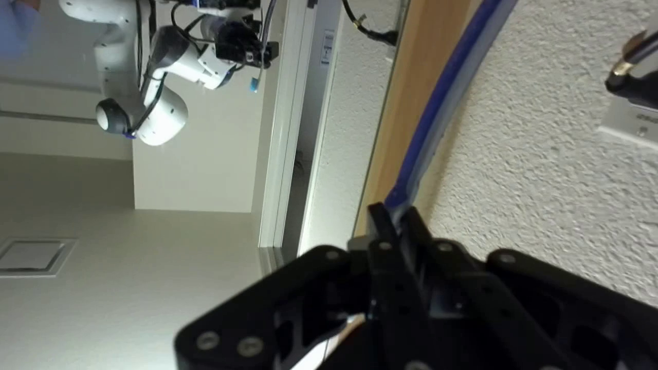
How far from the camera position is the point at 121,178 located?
3.26m

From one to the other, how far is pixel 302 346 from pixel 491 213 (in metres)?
0.36

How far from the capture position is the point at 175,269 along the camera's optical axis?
2288 millimetres

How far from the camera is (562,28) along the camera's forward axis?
0.34 metres

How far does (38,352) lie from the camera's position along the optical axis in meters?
1.68

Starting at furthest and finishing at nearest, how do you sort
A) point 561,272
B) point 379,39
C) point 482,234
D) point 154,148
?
point 154,148
point 379,39
point 482,234
point 561,272

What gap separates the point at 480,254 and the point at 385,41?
403 millimetres

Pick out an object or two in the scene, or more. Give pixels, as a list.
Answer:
- slim blue-and-clear plastic toothbrush (440, 102)

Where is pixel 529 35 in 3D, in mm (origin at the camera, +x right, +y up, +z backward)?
(201, 152, -379)

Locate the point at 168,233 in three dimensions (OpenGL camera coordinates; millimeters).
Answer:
(-1105, -324, -2609)

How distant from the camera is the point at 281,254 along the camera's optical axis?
91.56 inches

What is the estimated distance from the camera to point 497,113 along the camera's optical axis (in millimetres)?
415

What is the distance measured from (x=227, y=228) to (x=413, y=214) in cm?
271.3

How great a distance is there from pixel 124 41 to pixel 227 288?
1.43m

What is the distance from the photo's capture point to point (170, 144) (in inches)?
105.40

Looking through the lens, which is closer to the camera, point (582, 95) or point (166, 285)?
point (582, 95)

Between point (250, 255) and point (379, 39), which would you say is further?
point (250, 255)

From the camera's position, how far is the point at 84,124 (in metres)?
3.45
